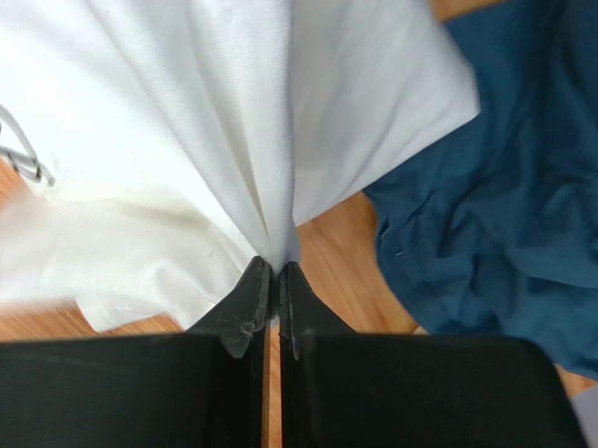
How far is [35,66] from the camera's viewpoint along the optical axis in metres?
0.21

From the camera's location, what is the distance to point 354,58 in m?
0.22

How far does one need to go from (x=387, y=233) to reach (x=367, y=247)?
0.086 ft

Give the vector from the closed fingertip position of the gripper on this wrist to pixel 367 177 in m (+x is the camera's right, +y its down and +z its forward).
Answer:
(0.052, -0.047, 0.113)

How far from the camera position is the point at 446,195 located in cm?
29.6

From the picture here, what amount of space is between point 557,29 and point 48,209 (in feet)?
1.10

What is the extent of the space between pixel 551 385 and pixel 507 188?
26.9cm

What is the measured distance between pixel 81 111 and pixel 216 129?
118mm

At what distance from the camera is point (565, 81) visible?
0.798ft

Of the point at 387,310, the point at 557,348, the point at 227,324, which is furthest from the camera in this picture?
the point at 387,310

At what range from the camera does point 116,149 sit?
232 millimetres

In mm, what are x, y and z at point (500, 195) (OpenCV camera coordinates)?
(133, -19, 271)

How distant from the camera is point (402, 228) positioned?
0.30 m

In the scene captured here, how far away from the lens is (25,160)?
9.05 inches

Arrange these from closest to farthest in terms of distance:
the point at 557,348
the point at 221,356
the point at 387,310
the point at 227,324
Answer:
the point at 221,356 → the point at 227,324 → the point at 557,348 → the point at 387,310

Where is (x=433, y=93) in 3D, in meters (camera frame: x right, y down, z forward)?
(0.079, -0.078, 0.241)

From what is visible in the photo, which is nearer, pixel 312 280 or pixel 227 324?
pixel 227 324

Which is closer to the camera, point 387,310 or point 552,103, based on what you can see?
point 552,103

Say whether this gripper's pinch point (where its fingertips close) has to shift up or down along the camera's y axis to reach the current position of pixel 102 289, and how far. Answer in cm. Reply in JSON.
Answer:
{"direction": "down", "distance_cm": 2.5}

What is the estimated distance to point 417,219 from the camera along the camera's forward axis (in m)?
0.30

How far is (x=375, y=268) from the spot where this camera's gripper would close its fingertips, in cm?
19.4

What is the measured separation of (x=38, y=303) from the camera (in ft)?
0.90

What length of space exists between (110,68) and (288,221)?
0.480 feet

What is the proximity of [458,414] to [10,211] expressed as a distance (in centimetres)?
29.4

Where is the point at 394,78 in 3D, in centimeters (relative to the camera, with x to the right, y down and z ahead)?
(5.5, -8.3, 23.2)

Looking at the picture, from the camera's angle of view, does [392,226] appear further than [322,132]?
Yes

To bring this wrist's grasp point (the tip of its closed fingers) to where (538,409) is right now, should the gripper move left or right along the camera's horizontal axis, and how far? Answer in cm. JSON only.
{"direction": "right", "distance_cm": 2.6}
